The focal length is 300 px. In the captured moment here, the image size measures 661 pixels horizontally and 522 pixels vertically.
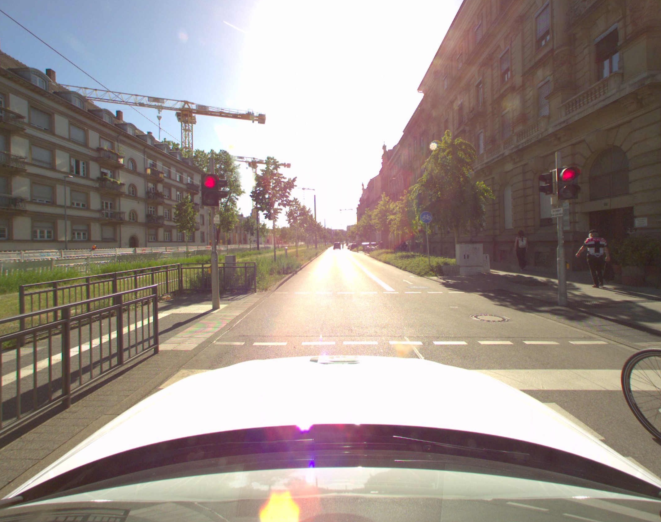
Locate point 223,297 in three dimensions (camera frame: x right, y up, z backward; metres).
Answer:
(-2.99, -1.01, -8.51)

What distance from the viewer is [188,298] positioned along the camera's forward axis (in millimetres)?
8861

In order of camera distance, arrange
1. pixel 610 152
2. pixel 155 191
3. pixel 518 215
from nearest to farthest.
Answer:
pixel 610 152, pixel 518 215, pixel 155 191

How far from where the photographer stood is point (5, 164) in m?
22.6

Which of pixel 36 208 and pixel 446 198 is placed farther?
pixel 36 208

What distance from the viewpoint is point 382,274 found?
15.3 m

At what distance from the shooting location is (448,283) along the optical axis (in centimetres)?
1148

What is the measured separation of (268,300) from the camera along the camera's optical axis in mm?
8121

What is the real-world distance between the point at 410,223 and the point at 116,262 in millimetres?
21580

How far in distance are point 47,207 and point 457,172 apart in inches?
1297

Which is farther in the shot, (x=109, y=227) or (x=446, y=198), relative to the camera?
(x=109, y=227)

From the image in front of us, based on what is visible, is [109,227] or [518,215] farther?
[109,227]

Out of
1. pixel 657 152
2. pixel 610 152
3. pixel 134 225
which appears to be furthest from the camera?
pixel 134 225

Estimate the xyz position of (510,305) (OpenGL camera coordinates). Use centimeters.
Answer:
(443, -107, -747)

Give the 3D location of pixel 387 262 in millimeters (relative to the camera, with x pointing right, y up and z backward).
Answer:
(4563, -79, -23971)

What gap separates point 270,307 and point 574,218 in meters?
13.6

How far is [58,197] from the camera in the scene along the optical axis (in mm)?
26885

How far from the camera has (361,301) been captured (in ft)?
26.2

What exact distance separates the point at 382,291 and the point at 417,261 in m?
8.46

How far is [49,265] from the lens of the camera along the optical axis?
14.7 meters

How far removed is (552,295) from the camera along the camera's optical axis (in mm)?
8229

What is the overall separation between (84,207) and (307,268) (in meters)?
26.5

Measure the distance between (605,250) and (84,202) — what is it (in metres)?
39.5
